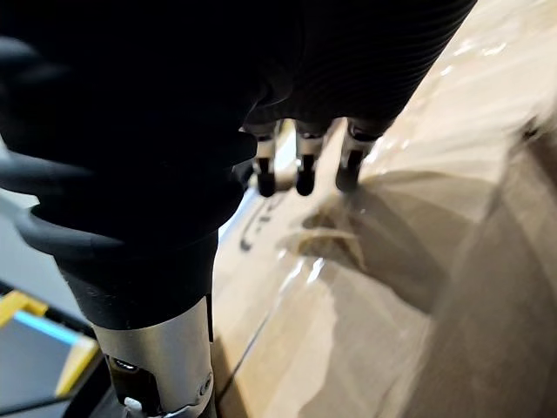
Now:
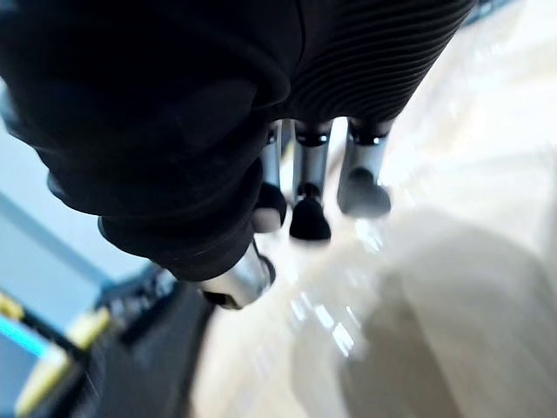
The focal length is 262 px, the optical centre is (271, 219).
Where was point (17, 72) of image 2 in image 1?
on the gripper
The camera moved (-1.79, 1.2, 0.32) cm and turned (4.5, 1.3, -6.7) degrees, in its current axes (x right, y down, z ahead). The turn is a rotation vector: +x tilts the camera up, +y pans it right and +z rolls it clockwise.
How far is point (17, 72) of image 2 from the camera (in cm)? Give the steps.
Match in image 1: it moves with the camera, so can't triangulate
Depth by eye ≈ 3.8 cm
